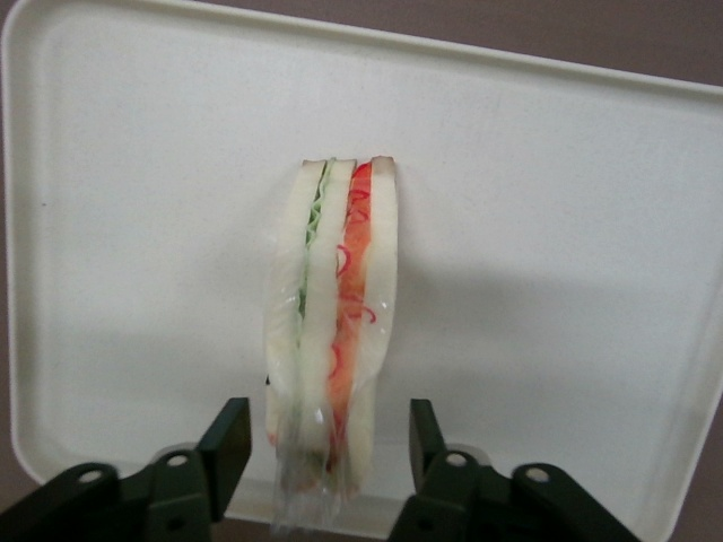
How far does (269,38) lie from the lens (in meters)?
0.207

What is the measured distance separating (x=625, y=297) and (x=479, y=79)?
13.6 centimetres

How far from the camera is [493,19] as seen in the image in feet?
0.666

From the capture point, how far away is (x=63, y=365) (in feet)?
0.801

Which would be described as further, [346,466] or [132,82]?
[132,82]

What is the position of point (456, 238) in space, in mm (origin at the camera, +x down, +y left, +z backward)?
(-20, -47, -225)

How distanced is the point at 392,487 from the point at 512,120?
0.699ft

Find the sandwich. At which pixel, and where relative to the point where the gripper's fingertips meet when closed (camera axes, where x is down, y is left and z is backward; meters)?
(332, 328), offset (-0.034, -0.001, 0.004)

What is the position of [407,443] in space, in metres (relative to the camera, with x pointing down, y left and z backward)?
(0.096, -0.025, -0.251)

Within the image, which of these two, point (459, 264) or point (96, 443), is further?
point (96, 443)

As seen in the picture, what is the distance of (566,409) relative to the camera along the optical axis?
0.803 ft

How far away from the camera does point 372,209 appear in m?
0.181

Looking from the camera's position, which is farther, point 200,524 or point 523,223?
point 523,223

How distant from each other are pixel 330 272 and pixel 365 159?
7.8 cm

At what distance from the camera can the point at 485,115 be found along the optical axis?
212 millimetres

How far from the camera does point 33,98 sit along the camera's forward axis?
21.3cm

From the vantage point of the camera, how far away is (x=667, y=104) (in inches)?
8.24

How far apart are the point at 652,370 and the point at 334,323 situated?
7.46 inches
